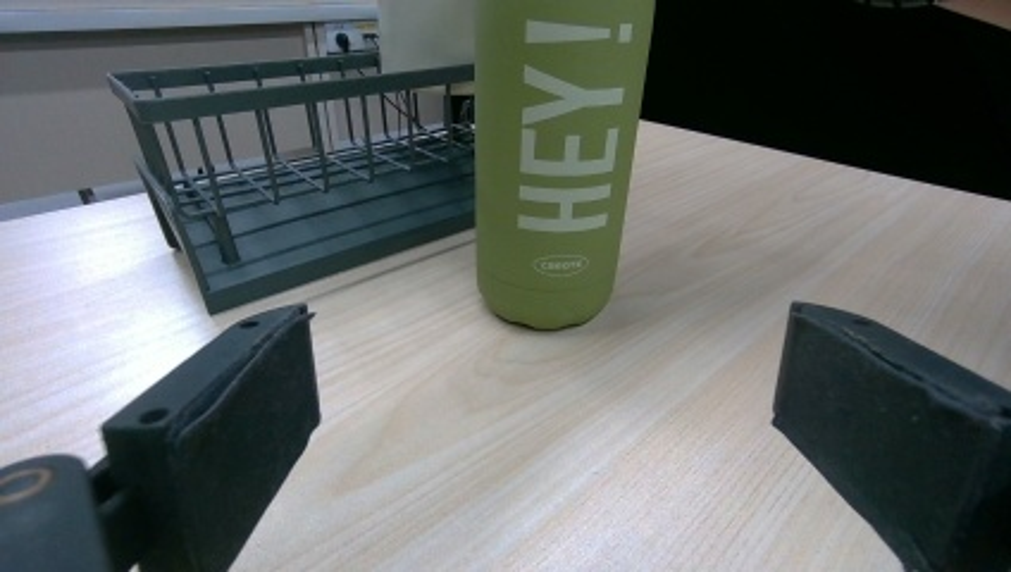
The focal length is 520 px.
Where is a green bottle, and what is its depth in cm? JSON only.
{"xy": [561, 153], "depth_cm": 20.1}
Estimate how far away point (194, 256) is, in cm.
24.4
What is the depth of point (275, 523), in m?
0.16
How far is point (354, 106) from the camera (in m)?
1.71
